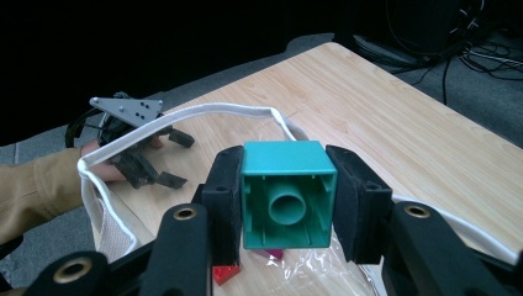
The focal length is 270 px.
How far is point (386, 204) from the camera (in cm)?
7.2
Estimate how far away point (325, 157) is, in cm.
9.5
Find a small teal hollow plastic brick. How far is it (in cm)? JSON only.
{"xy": [289, 173], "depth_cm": 8.5}
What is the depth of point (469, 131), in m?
0.43
